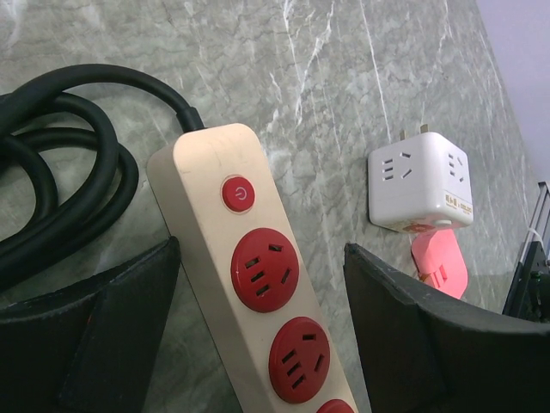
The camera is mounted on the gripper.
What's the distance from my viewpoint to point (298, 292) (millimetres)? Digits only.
158
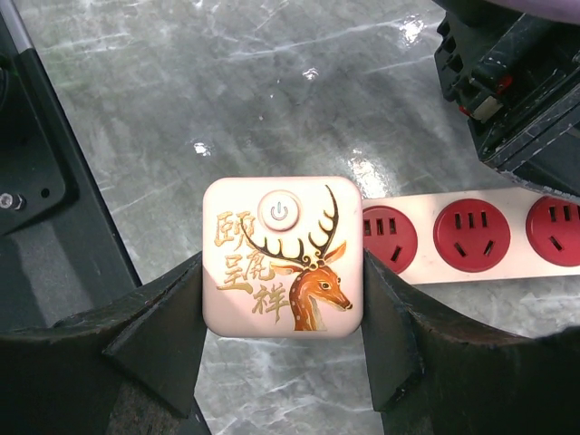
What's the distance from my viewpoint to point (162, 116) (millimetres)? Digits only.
236
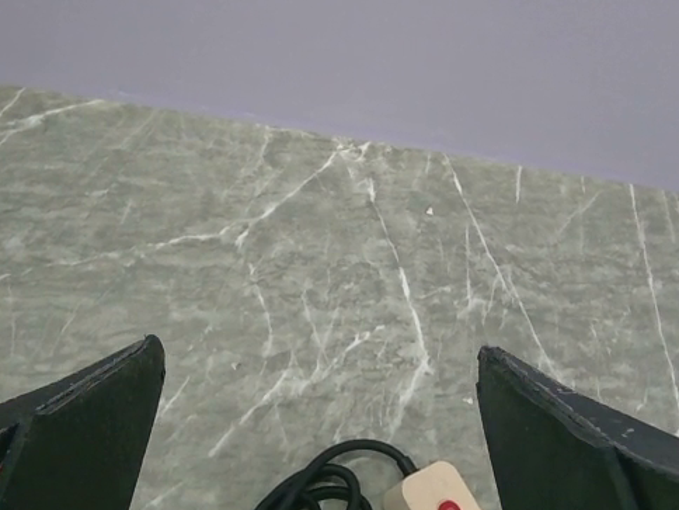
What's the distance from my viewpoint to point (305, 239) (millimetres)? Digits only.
480
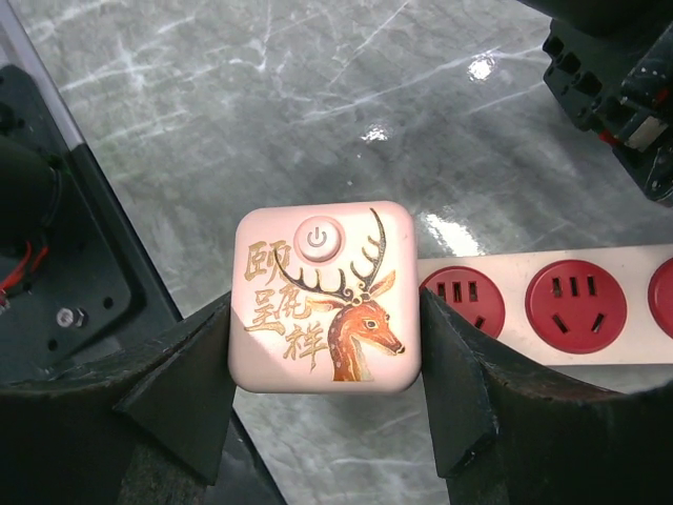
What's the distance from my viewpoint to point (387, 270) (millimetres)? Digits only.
119
